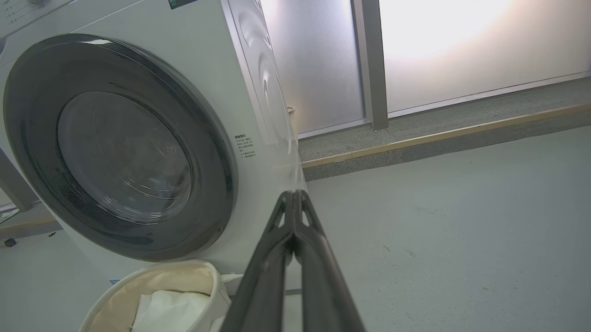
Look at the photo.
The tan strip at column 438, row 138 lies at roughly 108.1 centimetres from the camera.
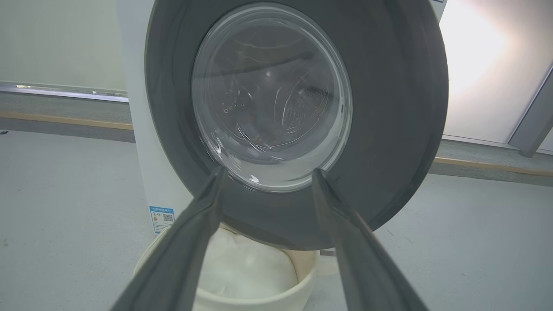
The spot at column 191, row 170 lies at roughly 48.0 centimetres from the camera.
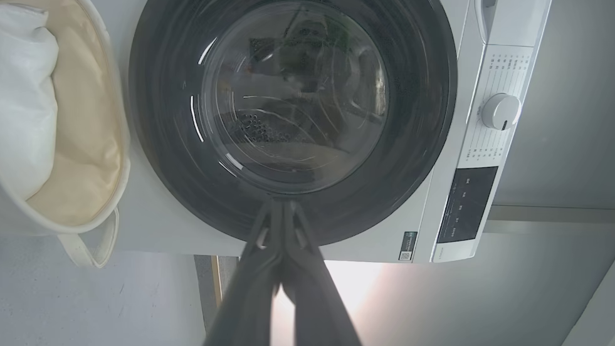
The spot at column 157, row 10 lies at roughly 39.4 centimetres from the camera.
